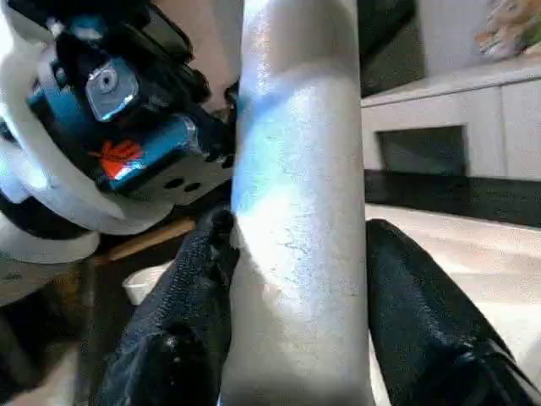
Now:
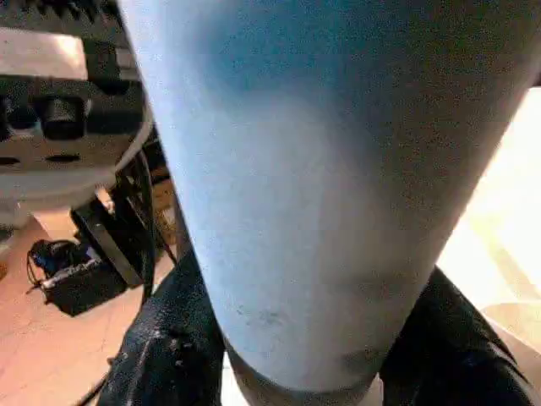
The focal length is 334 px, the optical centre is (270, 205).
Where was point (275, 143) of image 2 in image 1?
out of view
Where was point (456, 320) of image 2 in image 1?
on the gripper
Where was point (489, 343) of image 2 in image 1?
on the gripper
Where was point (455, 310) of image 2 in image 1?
on the gripper
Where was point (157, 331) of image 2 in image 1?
on the gripper
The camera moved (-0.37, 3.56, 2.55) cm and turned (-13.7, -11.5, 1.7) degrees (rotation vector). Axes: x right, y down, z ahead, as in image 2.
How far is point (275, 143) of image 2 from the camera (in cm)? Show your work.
In image 1: out of view, so can't triangulate
Depth by eye ≈ 4.2 cm
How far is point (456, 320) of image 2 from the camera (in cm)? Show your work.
In image 1: it moves with the camera, so can't triangulate
Depth by eye ≈ 7.4 cm
